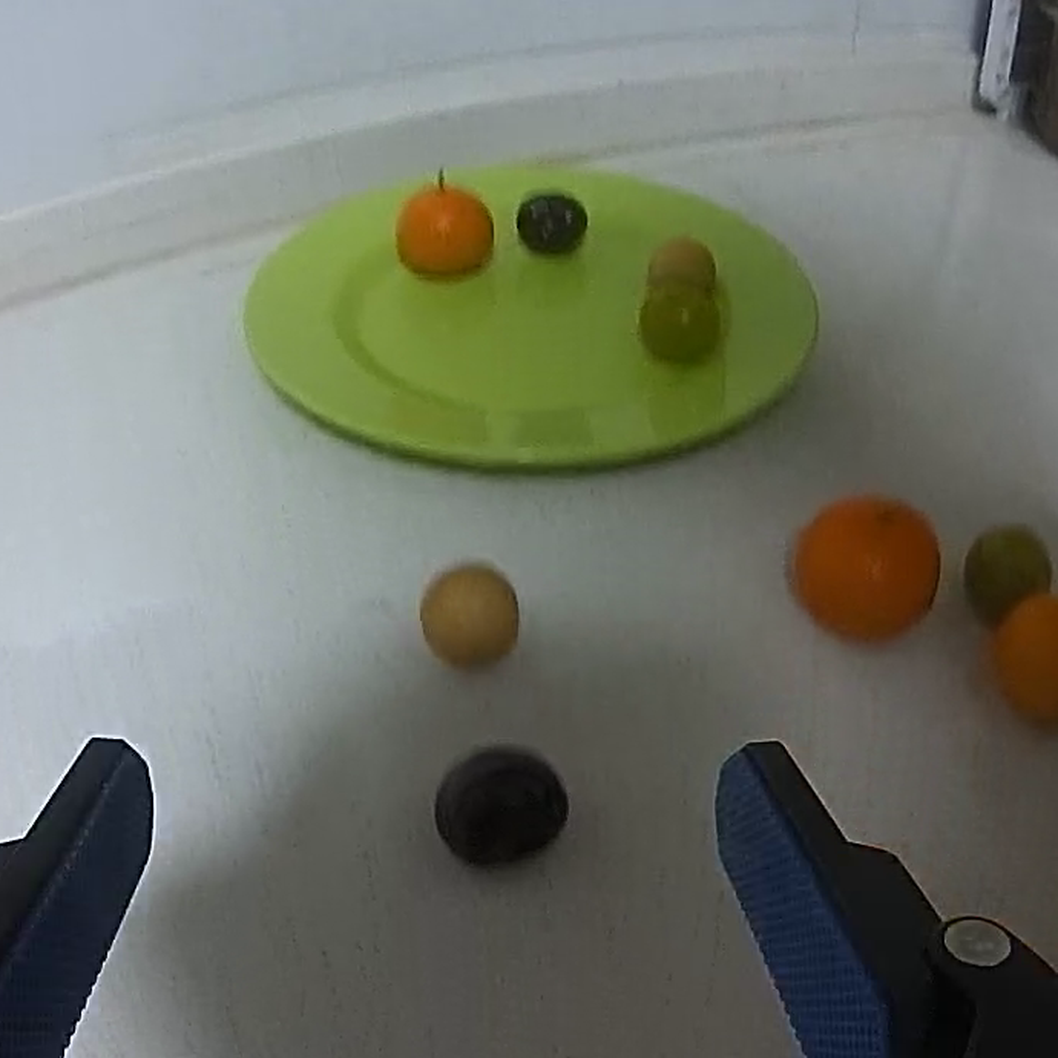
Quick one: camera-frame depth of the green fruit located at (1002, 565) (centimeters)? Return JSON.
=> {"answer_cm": 22.4}
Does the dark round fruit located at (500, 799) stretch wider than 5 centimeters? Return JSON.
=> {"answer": false}
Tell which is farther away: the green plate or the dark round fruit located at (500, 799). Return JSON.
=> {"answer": "green plate"}
